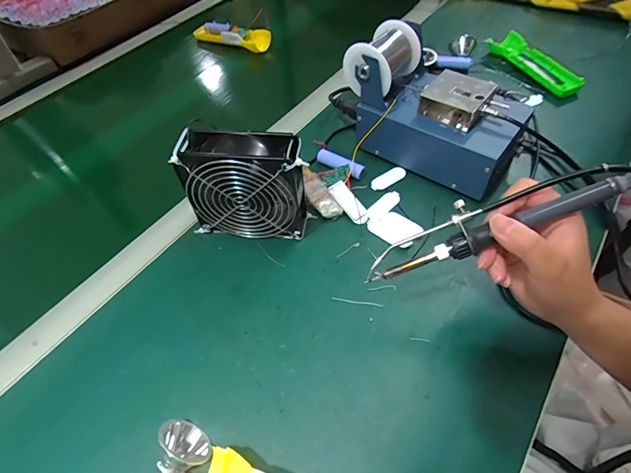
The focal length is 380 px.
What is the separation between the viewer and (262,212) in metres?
0.403

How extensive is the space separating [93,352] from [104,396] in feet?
0.155

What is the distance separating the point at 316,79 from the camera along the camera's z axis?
1130 millimetres

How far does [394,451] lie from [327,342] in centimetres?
10.6

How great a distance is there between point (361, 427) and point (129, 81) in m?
1.335

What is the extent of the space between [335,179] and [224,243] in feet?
0.515

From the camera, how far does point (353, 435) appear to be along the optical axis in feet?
1.026

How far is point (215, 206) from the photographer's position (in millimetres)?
404

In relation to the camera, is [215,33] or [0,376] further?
[215,33]

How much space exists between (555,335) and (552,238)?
11.8 cm

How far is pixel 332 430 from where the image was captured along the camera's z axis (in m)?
0.315

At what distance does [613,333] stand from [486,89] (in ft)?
0.930

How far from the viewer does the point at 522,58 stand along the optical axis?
0.603 meters

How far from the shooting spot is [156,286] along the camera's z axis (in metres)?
0.412

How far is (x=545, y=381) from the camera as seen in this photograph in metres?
0.331

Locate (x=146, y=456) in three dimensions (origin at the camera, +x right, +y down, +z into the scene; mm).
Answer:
(-140, 183, 316)

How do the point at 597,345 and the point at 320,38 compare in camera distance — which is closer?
the point at 597,345

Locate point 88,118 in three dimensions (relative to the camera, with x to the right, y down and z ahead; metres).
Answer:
(-0.521, -0.272, 0.871)

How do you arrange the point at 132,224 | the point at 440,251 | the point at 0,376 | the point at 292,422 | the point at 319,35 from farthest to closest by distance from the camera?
the point at 319,35
the point at 132,224
the point at 0,376
the point at 292,422
the point at 440,251

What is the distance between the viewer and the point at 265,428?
322mm

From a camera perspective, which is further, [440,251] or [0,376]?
[0,376]

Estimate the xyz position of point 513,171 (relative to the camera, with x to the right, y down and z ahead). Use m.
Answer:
(0.251, -0.083, 0.482)

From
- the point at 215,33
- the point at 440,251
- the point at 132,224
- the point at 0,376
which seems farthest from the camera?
the point at 132,224
